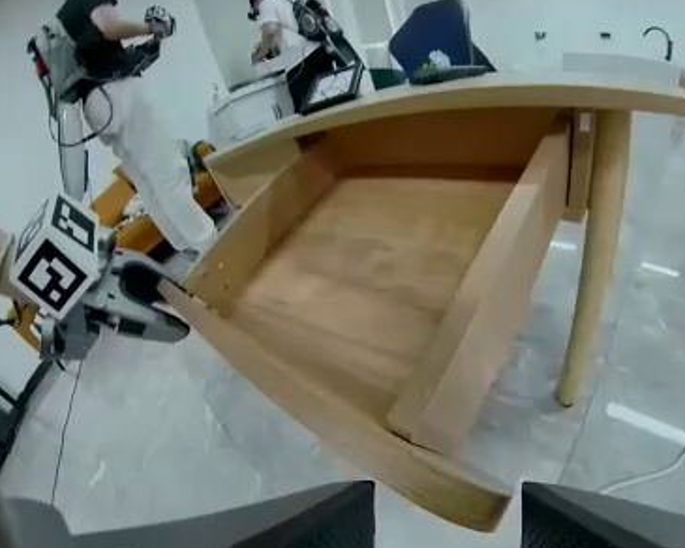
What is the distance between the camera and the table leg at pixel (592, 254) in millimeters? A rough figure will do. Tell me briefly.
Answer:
228 mm, roughly.
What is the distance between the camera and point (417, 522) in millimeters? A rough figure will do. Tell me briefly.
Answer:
300 mm, roughly.
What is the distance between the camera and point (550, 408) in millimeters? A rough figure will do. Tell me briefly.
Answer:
337 mm, roughly.
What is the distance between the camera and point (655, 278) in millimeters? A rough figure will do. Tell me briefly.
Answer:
421 mm, roughly.
